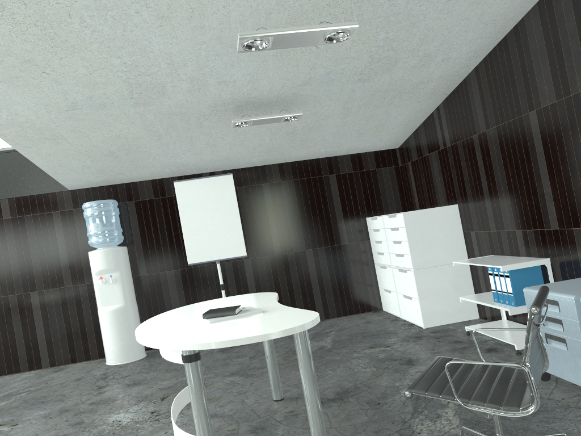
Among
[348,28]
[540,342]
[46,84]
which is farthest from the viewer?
[46,84]

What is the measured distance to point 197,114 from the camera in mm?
4364

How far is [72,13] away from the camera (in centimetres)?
278

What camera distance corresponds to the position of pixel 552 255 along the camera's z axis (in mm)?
3751

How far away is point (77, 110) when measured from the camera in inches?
154

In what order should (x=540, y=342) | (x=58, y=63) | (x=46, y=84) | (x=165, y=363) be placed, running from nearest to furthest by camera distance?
(x=540, y=342), (x=58, y=63), (x=46, y=84), (x=165, y=363)

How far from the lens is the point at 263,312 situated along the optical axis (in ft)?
8.96

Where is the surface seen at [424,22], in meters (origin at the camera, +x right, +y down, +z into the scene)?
(0.93, -1.36, 3.50)

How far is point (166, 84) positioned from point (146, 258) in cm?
275

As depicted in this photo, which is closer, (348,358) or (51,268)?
(348,358)

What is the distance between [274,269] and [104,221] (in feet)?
6.64

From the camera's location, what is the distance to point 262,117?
424 cm

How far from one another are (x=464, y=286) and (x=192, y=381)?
353 cm

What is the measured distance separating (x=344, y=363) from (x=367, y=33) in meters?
2.59

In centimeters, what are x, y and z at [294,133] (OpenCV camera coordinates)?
(4, -88, 523)

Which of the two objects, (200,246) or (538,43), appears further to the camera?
(200,246)

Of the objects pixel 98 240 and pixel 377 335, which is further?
pixel 98 240

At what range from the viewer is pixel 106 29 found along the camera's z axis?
2.96 m

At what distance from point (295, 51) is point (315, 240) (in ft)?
9.85

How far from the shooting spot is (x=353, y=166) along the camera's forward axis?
6317 millimetres

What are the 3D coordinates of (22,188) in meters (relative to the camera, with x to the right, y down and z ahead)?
(-3.08, -0.34, 5.78)

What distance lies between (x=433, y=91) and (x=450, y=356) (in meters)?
2.41

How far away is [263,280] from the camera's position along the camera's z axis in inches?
240
